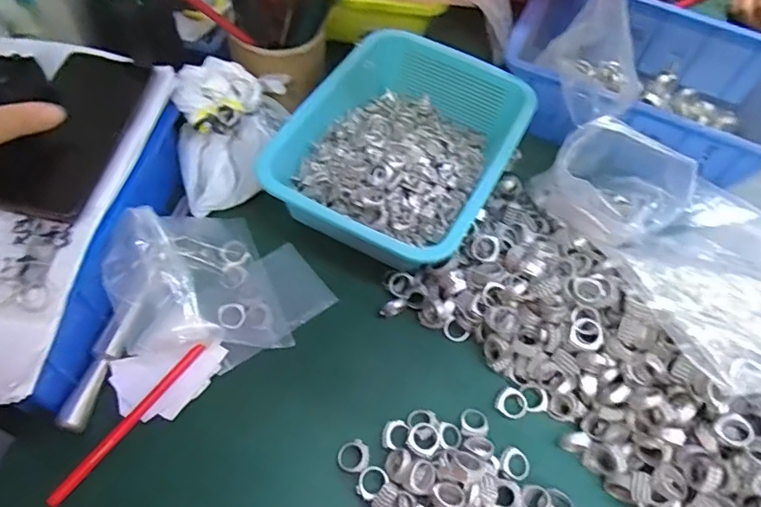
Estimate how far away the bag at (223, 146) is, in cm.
48.0
